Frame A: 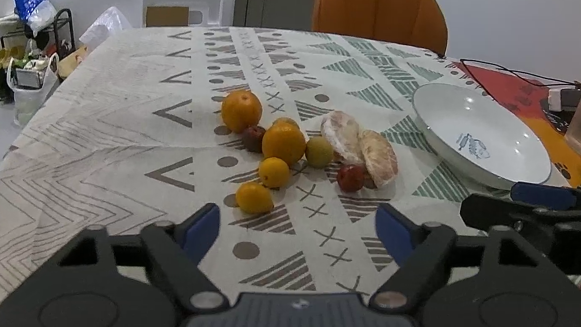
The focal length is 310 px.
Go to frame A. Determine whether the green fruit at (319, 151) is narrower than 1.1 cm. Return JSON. {"answer": false}
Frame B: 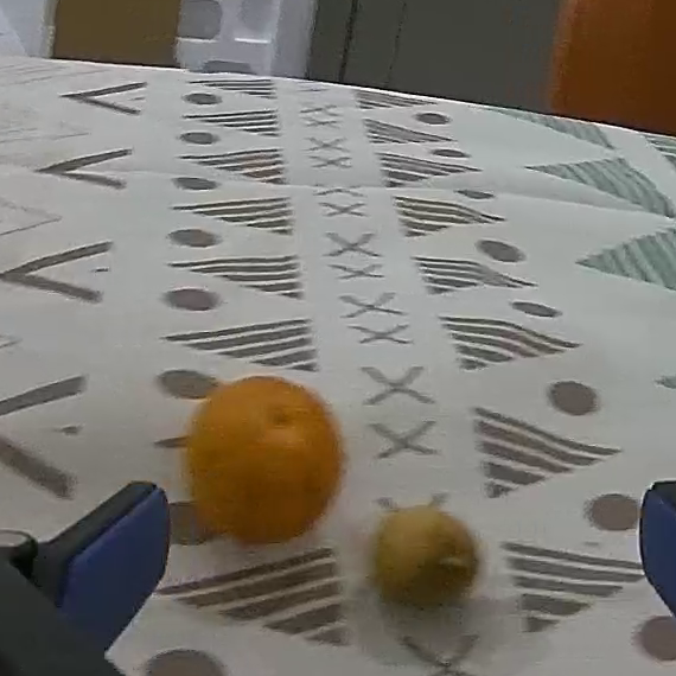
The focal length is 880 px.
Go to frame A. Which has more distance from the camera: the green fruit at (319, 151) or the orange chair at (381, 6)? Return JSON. {"answer": "orange chair"}
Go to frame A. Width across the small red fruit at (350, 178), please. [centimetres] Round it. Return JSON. {"answer_cm": 2}
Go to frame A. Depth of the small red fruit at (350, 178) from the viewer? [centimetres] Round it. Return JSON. {"answer_cm": 26}
